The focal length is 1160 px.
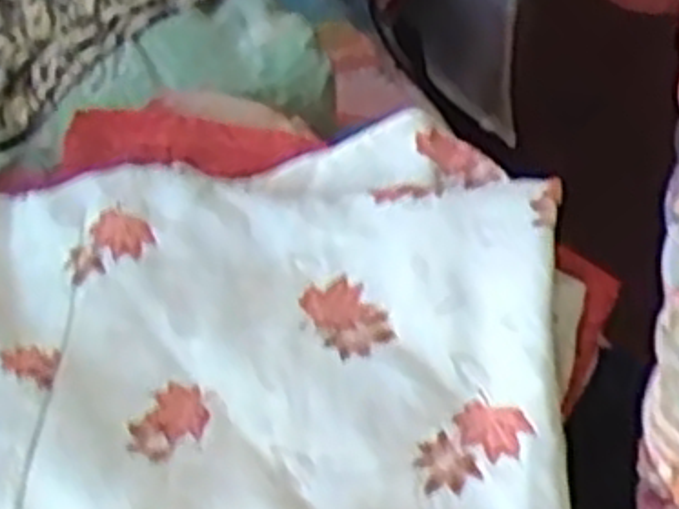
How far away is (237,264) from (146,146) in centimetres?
12.7

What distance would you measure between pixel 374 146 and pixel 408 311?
11.8 cm

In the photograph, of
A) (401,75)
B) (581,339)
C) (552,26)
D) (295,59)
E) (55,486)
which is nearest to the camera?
(55,486)

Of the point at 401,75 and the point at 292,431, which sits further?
the point at 401,75

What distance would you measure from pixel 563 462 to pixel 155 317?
0.175 metres

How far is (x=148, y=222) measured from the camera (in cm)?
51.8

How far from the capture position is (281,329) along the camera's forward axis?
48.3 cm

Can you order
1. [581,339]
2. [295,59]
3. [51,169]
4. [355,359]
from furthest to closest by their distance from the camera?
[295,59] → [51,169] → [581,339] → [355,359]

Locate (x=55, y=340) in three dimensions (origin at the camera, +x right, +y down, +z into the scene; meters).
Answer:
(-0.120, 0.036, 0.480)

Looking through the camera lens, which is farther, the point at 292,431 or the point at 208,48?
the point at 208,48

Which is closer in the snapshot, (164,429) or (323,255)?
(164,429)

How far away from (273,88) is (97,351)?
29.2 cm

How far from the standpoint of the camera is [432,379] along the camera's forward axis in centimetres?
47.3

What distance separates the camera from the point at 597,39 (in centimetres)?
90.8

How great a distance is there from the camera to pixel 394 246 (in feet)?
1.668

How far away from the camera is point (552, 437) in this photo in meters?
0.452

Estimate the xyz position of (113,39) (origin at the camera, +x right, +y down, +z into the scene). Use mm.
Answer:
(-146, -140, 745)

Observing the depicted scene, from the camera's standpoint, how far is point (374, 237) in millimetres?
516

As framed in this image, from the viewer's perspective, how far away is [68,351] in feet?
1.527

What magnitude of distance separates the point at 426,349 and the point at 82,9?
0.416 meters

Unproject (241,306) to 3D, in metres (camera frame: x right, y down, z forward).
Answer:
(-0.042, 0.022, 0.491)

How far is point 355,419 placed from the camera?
456mm

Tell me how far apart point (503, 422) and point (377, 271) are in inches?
3.47
